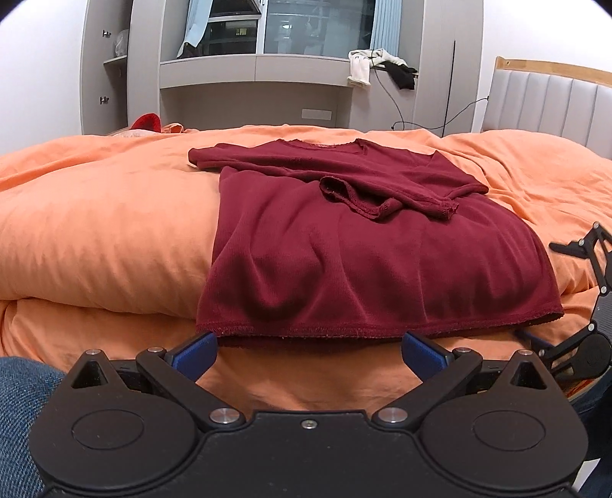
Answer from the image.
1. Which is nearer to the camera, would you say: the orange duvet at (103, 230) or point (168, 92)?
orange duvet at (103, 230)
2. I want the depth gap: how far behind point (490, 316) is point (380, 148)? Measure in cm.
34.5
3. What's the distance from my viewpoint to the maroon shirt at (367, 260)? Measure in cm.
21.8
4. How far into the scene is point (364, 377), counting from the camera? Measure in cm.
22.3
5. Not the pixel distance, the real one: how far is the maroon shirt at (367, 260) from the orange duvet at (103, 230)? Measure in cm.
21.8
6. Depth reading at point (223, 201)? Measure in cm.
22.8
7. Between point (168, 92) and point (490, 316), how far is it? Measure in cm.
232.7
8. Is point (278, 277) less than 30 centimeters out from the lens? (yes/no)
yes
